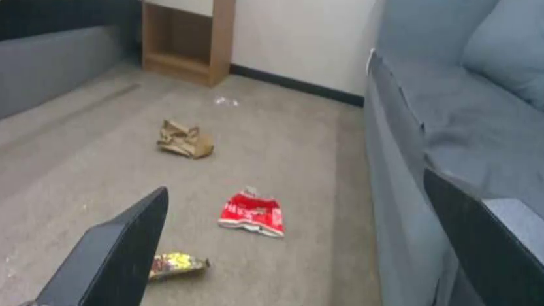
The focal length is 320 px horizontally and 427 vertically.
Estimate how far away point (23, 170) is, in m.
0.858
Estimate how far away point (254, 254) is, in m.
0.757
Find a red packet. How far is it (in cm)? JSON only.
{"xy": [246, 211], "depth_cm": 84.7}
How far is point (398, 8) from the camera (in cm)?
156.5
